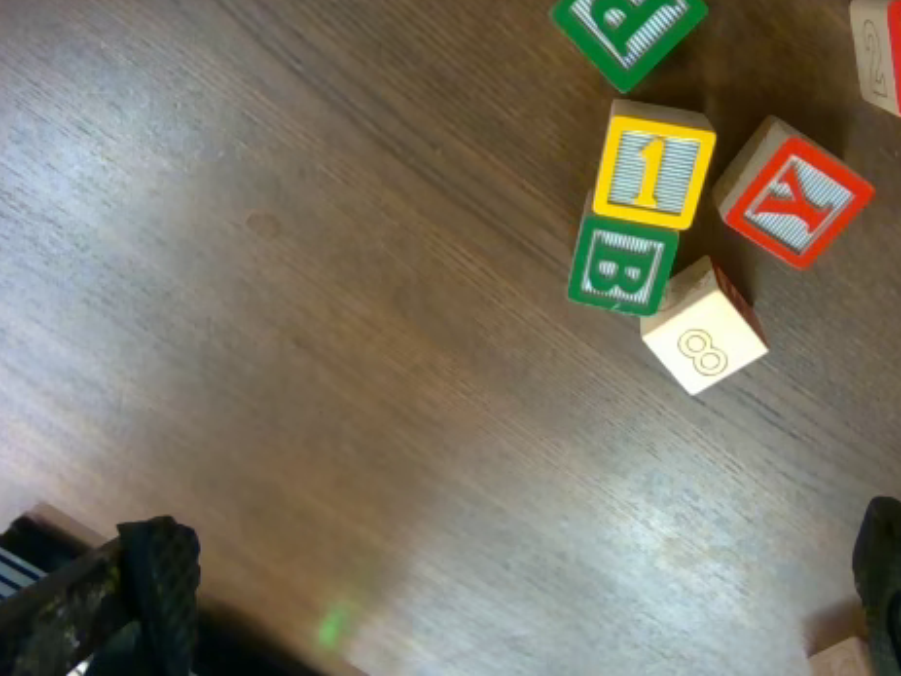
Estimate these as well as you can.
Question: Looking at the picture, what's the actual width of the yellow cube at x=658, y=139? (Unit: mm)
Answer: 30 mm or so.

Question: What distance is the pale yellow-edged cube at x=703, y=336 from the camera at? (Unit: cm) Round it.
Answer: Depth: 21 cm.

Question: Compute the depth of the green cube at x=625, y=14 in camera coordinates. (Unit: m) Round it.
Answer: It's about 0.17 m away.

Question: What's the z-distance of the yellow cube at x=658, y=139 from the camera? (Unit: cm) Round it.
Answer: The camera is 18 cm from the yellow cube at x=658, y=139.

